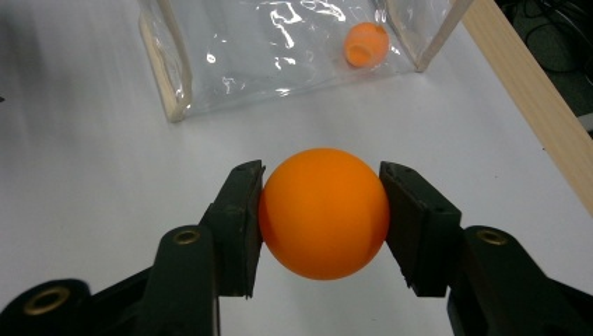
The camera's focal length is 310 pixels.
Work out how far the orange ball near (367, 38) is from the camera's viewpoint. Reply in plain English. Close to 26.4 cm.
Could you tell me whether the orange ball near (367, 38) would fit into a gap 6.2 cm wide? Yes
